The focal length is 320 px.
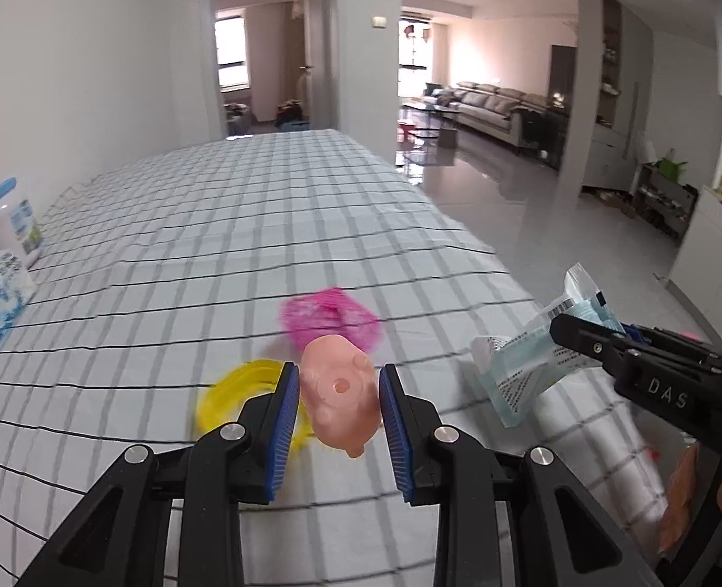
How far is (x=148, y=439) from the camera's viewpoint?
0.553ft

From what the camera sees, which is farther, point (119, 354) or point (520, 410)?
point (119, 354)

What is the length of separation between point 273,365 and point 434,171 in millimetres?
3052

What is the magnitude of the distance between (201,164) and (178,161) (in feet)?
0.44

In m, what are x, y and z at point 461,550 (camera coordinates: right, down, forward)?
(0.018, 0.044, 0.040)

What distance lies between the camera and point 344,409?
117mm

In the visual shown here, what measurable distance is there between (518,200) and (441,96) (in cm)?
413.1

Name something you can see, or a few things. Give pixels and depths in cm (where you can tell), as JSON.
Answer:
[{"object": "yellow translucent plastic ring", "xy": [229, 402]}, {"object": "crumpled magenta mesh net", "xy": [331, 317]}, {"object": "soft pink rubber pig-shaped toy", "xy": [336, 394], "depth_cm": 12.0}, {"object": "packet", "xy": [534, 354], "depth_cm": 17.4}]

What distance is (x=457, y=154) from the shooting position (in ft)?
11.37

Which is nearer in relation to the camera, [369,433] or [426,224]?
[369,433]

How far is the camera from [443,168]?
9.800 ft

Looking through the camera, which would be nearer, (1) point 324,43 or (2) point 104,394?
(2) point 104,394

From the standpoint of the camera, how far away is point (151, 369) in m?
0.21

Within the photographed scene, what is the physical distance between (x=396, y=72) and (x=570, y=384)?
2.19 meters

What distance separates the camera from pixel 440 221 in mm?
410

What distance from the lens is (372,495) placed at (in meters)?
0.16

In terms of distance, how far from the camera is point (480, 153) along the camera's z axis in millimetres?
3617

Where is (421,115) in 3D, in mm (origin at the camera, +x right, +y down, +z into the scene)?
(1038, -2924, 4694)
